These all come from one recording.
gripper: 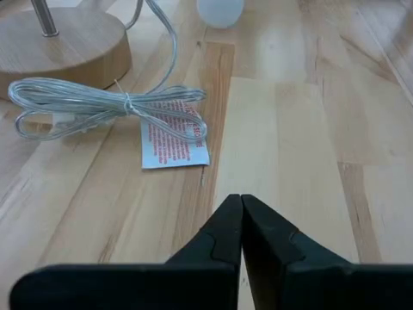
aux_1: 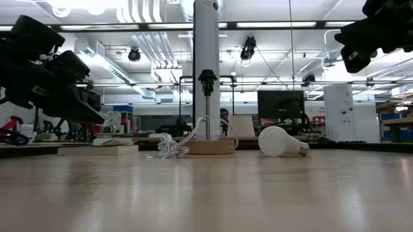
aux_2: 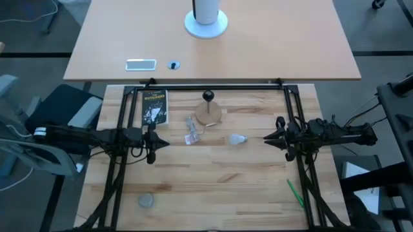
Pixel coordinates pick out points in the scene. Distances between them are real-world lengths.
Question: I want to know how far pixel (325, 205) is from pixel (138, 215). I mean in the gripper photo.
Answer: 12.6 centimetres

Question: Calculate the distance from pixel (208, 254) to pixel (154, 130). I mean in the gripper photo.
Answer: 18.0 centimetres

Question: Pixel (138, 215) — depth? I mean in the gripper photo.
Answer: 18.0 centimetres

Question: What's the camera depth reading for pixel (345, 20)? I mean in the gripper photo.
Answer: 39.0 centimetres

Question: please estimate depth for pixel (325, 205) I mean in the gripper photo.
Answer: 19.0 centimetres

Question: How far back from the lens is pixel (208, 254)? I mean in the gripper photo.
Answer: 6.0 centimetres

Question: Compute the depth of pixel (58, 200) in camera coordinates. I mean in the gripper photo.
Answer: 18.5 centimetres

